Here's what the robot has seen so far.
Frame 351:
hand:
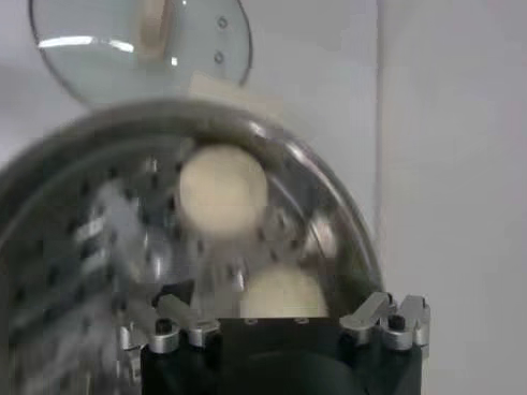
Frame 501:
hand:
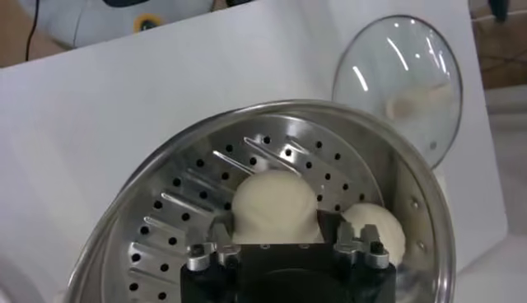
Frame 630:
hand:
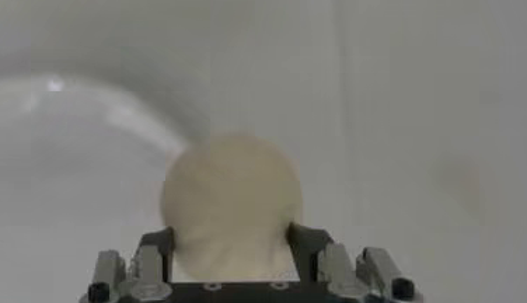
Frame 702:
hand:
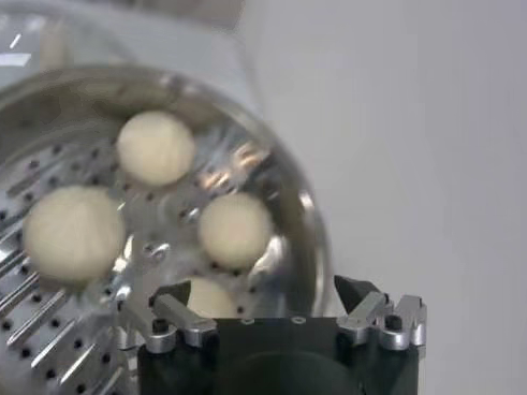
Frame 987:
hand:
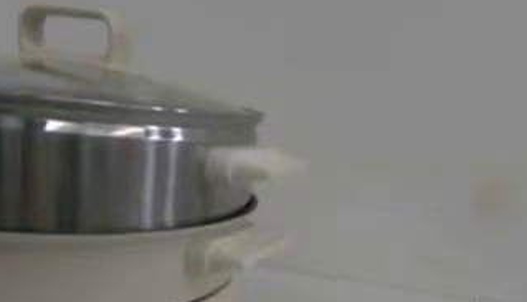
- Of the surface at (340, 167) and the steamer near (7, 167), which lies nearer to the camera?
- The steamer near (7, 167) is closer.
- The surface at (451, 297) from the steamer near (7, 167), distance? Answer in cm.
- They're about 56.4 cm apart.
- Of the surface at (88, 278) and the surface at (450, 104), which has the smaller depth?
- The closer one is the surface at (88, 278).
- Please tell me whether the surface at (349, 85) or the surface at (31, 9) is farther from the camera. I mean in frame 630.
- The surface at (349, 85) lies farther out.
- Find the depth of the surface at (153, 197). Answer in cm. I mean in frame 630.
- The surface at (153, 197) sits about 43.1 cm away.
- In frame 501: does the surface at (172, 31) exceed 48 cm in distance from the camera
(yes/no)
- no
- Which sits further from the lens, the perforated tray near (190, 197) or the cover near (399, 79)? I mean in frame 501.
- The cover, it's more distant.
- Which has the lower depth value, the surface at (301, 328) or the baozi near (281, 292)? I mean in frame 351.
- It's the surface at (301, 328).
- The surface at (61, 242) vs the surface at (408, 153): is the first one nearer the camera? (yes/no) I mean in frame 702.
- yes
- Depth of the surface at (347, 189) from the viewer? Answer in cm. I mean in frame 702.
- It's about 55.7 cm away.
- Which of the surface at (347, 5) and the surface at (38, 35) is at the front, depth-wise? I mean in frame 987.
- The surface at (38, 35), it seems.
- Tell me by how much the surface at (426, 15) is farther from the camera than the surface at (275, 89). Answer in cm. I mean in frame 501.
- Just about 8.1 cm.
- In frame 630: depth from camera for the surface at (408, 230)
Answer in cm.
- Close to 60.4 cm.
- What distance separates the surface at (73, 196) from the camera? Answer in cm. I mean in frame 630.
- 39.2 cm or so.
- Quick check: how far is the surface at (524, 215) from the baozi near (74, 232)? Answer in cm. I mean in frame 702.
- Looks like 42.4 cm.
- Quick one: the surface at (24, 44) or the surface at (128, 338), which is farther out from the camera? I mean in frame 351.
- The surface at (24, 44).
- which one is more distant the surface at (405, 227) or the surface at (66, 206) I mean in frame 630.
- the surface at (405, 227)
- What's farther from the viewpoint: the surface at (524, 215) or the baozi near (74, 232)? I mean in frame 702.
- It's the surface at (524, 215).
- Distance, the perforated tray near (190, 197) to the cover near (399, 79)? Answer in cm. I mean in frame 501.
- Roughly 42.1 cm.
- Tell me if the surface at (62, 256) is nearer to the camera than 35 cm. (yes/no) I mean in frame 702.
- yes
